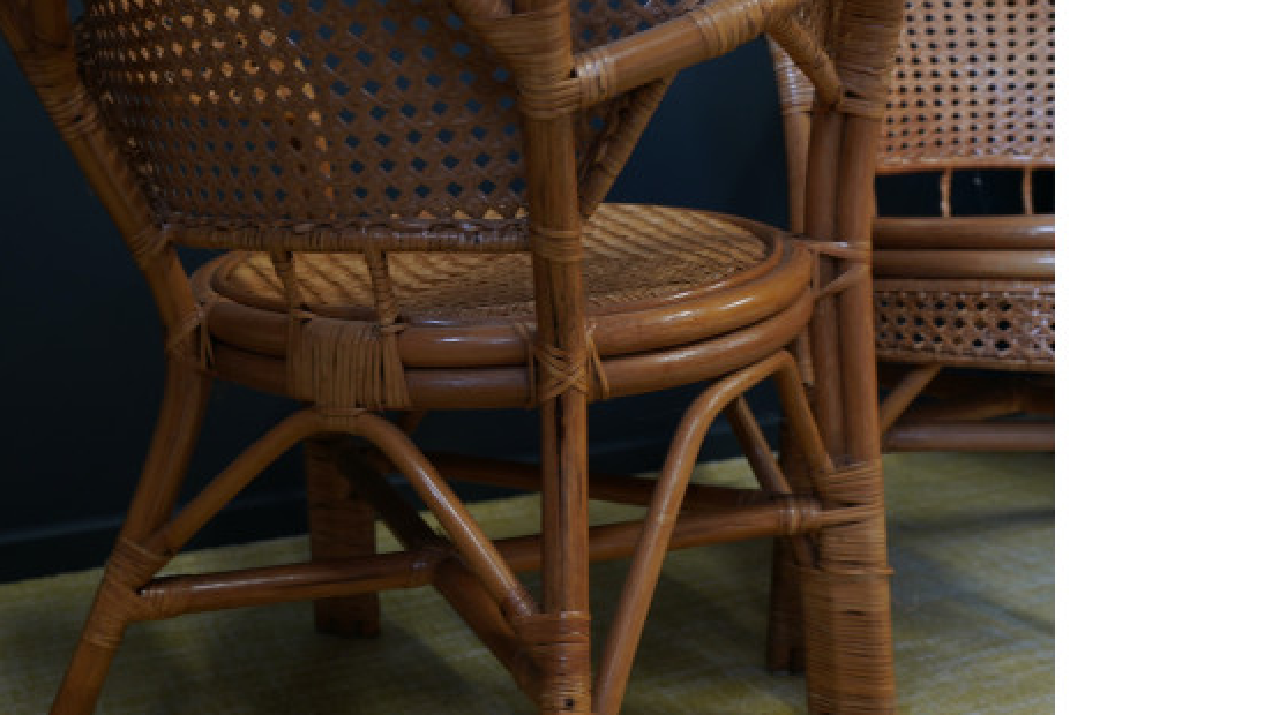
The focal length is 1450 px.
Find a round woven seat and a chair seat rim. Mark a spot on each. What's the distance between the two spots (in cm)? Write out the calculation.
Round woven seat: at (495, 305), depth ≈ 109.6 cm
Chair seat rim: at (511, 335), depth ≈ 101.4 cm
Offset in the image plane ≈ 2.4 cm
Depth offset = 109.6 - 101.4 = 8.2 cm
Straight-line distance = sqrt(offset in the image plane^2 + depth offset^2) = sqrt(2.4^2 + 8.2^2) = 8.5 cm
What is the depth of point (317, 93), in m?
0.956
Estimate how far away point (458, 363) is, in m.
1.020
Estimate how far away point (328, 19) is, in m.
0.930
